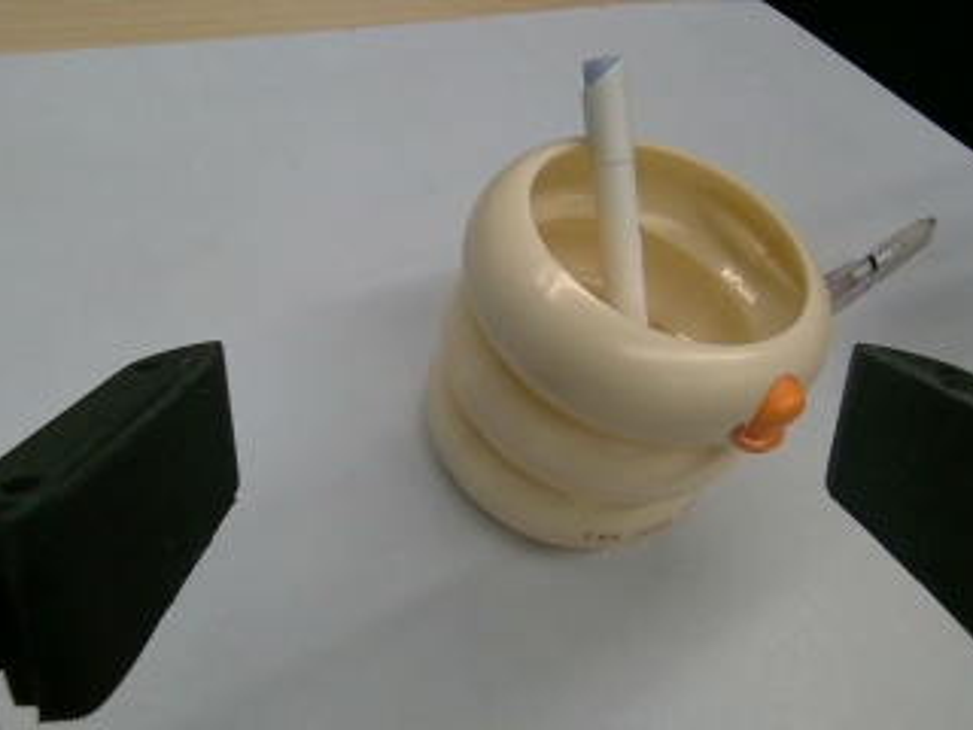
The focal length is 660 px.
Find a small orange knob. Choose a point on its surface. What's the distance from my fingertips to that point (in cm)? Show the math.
Where the fingertips would meet: pixel (548, 377), depth ≈ 11.2 cm
Small orange knob: pixel (755, 436), depth ≈ 16.0 cm
Ahead = object depth - fingertip depth = 16.0 - 11.2 = 4.8 cm
Right of the fingertips ≈ 5.5 cm
Down from the fingertips ≈ 1.5 cm
Total distance = √(ahead² + right² + down²) = √(4.8² + 5.5² + 1.5²) = 7.5 cm
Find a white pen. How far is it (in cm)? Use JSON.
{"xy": [858, 275], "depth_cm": 33.9}
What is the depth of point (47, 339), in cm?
22.3
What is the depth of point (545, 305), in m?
0.155
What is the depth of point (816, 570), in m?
0.238
